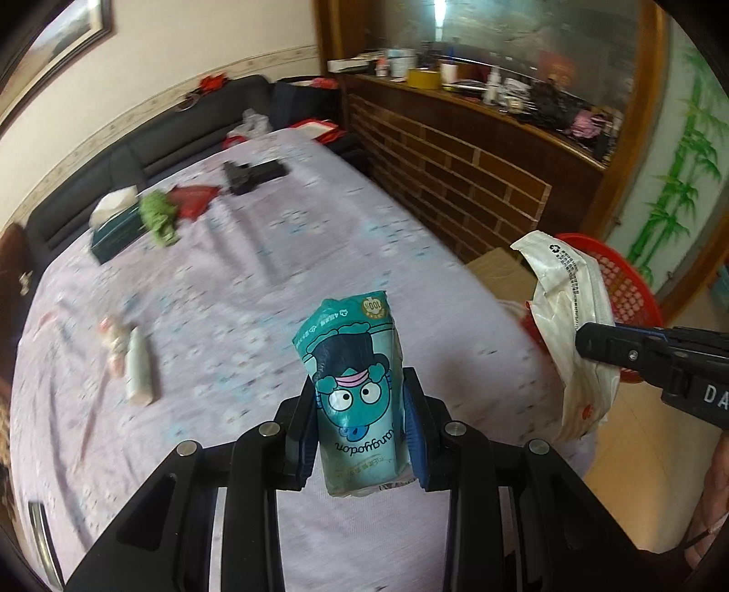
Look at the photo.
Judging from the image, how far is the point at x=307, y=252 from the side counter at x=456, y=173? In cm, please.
56.9 cm

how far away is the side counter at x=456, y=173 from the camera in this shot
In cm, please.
69.0 cm

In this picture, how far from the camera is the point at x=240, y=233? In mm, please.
360 mm

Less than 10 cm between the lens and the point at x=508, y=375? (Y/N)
N

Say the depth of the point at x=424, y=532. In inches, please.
6.1 in

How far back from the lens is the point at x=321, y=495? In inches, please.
7.1 in

